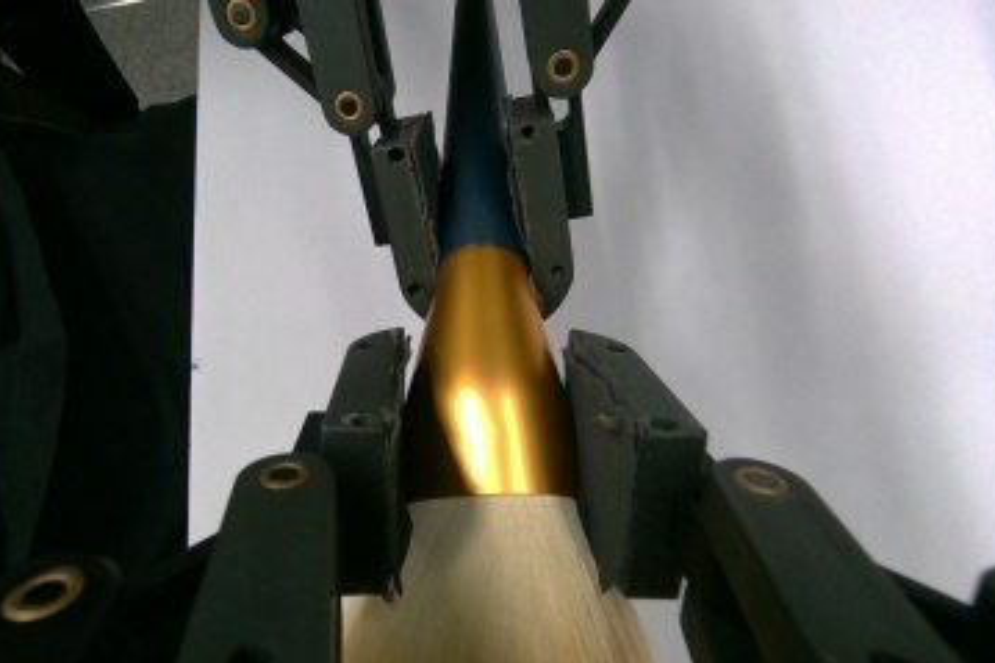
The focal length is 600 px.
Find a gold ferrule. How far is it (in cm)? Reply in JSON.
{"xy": [486, 417], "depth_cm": 7.9}
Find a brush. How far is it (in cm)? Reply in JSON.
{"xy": [503, 603], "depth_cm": 6.8}
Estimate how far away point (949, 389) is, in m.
0.164
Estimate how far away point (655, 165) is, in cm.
19.3
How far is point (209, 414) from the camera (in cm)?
19.5
